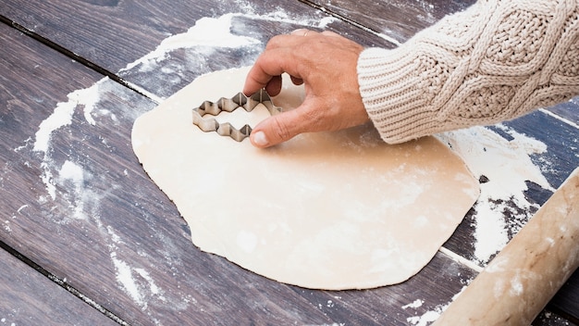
### Tell me the distance from the viewpoint to the christmas tree cookie cutter at (229, 108). Report lengths in centimeters. Roughly is fine.
97

### Tell me the distance from the viewpoint to the rolled dough at (304, 193). Report lengths in centimeters. Roughly is fine.
90

### Tell me the distance from the viewpoint to pixel (363, 161). Report lengths in centimeters. Roughly is fine.
94

### Tell me the distance from the viewpoint to pixel (62, 152). Report lengths in centimeters. Roughly is fine.
92

### Tell me the distance from the viewpoint to pixel (78, 205). Report lengths in centimeters. Roughly is fine.
88

### Tell me the distance from the viewpoint to pixel (401, 72). Report lengths in centimeters. Roughly is fine.
89

### The rolled dough at (304, 193) is how far from the christmas tree cookie cutter at (229, 108), in centimeters? Roughly is fine.
13

